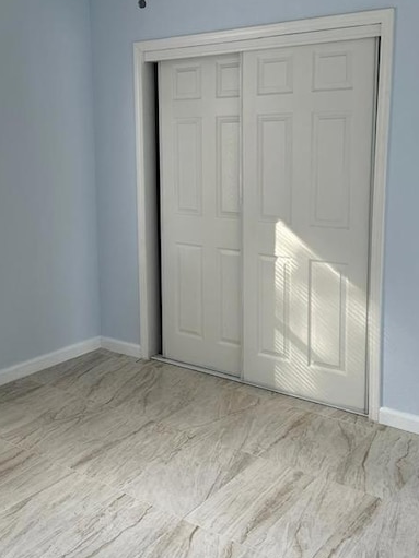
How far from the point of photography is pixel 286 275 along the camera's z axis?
144 inches

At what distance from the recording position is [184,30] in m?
3.70

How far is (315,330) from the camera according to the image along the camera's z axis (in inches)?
142

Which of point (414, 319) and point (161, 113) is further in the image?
point (161, 113)

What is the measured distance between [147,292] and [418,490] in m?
2.05

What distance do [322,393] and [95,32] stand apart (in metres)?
2.65

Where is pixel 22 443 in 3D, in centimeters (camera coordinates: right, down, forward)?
(-92, 80, 319)

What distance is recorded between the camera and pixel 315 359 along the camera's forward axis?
12.0 ft

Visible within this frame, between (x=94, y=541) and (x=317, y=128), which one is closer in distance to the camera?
(x=94, y=541)

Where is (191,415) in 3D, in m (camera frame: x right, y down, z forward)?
(-0.10, 0.72, 3.52)

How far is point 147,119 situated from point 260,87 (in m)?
0.84

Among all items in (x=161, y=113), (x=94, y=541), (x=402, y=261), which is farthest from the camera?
(x=161, y=113)

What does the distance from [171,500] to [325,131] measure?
1.95 meters

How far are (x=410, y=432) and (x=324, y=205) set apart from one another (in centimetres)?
121

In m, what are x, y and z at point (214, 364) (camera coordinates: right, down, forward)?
(0.03, 0.53, 4.12)

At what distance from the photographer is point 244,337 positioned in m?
3.89

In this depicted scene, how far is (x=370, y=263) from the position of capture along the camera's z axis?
334cm

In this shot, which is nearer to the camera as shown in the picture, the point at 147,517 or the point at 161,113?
the point at 147,517

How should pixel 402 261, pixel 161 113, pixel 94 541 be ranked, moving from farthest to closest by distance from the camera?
pixel 161 113 > pixel 402 261 > pixel 94 541

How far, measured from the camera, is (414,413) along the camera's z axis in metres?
3.34

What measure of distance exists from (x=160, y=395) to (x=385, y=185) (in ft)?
5.61

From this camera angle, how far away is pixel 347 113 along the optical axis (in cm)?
328

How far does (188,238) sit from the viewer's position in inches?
160
